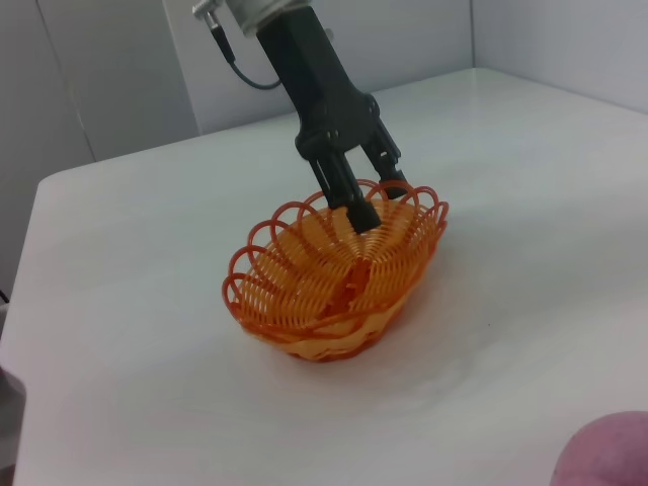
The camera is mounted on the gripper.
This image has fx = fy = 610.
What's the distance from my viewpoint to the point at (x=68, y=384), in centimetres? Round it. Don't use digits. Thirty-seven centimetres.
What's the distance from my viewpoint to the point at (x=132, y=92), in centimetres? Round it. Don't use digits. Ninety centimetres.
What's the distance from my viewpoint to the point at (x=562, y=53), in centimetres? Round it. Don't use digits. Sixty-nine centimetres.
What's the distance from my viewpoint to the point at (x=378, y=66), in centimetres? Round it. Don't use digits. Eighty-four centimetres.
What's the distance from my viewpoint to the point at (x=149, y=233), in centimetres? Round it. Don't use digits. Fifty-five centimetres.
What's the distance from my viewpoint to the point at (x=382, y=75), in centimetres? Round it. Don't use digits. Eighty-five centimetres.
